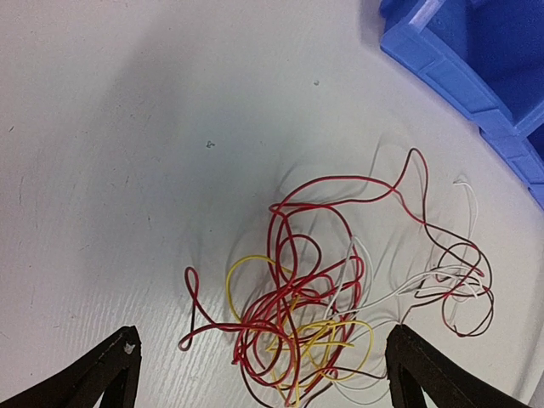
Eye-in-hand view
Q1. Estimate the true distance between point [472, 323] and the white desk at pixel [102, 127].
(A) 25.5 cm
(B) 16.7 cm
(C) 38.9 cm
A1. (C)

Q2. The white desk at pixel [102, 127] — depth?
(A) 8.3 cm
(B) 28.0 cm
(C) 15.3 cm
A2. (C)

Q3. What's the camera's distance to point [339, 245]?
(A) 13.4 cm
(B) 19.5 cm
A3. (B)

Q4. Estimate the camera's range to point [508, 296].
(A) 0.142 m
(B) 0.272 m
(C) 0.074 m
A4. (B)

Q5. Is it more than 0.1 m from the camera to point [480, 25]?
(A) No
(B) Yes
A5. (B)

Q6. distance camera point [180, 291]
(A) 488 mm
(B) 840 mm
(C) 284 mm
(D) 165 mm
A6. (D)

